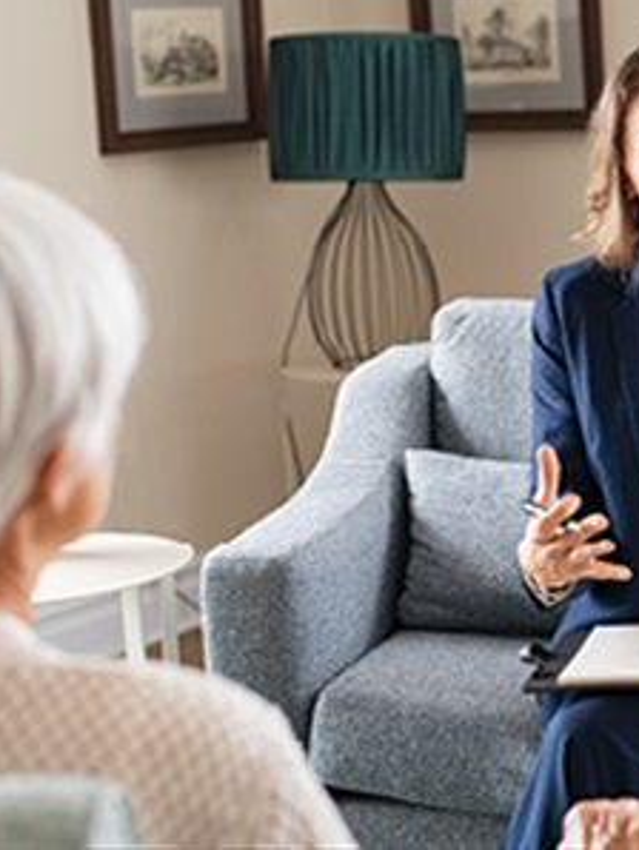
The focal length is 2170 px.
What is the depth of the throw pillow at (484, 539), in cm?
357.6
